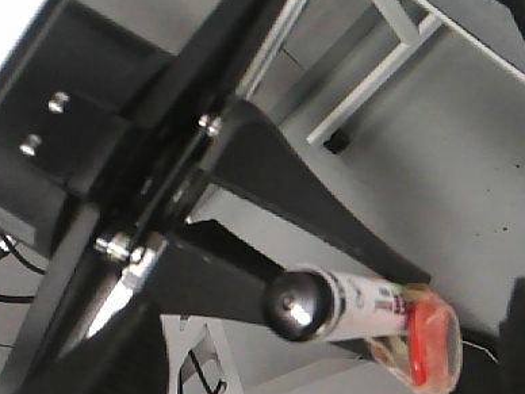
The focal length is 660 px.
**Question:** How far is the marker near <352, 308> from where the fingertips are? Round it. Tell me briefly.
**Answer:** Measured from the fingertips, the marker near <352, 308> is 4 centimetres away.

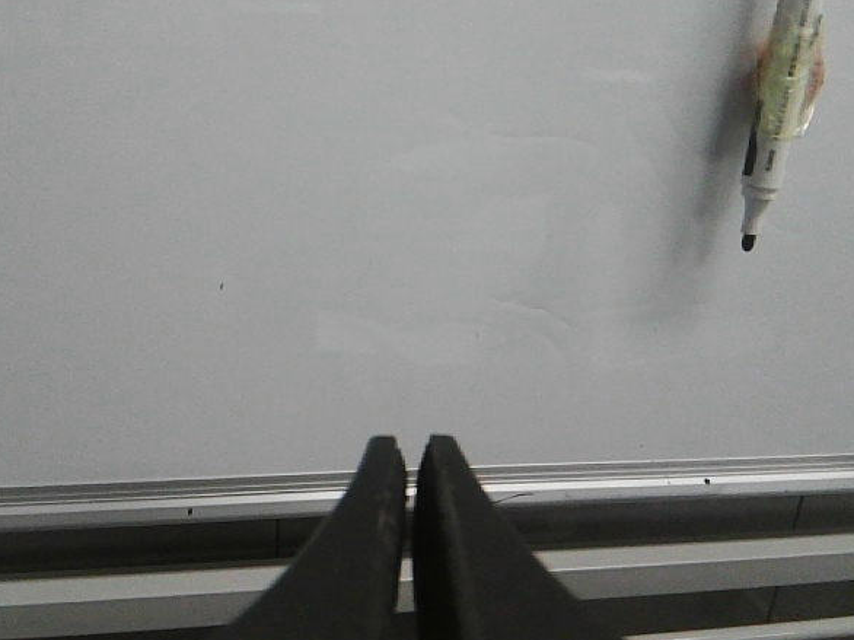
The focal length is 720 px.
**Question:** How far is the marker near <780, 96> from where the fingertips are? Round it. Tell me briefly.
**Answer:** Measured from the fingertips, the marker near <780, 96> is 25 centimetres away.

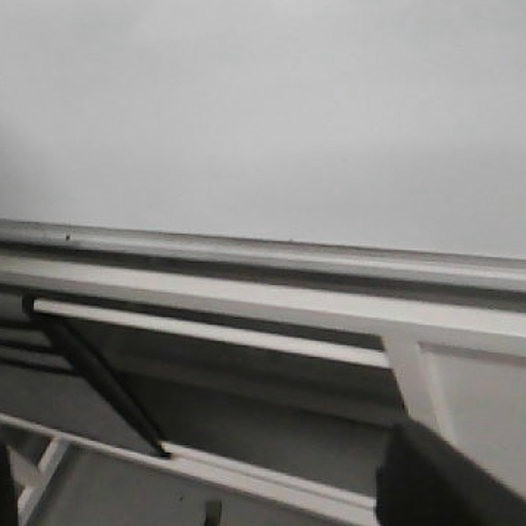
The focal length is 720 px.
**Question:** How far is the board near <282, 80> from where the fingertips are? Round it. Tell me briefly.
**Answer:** Measured from the fingertips, the board near <282, 80> is 20 centimetres away.

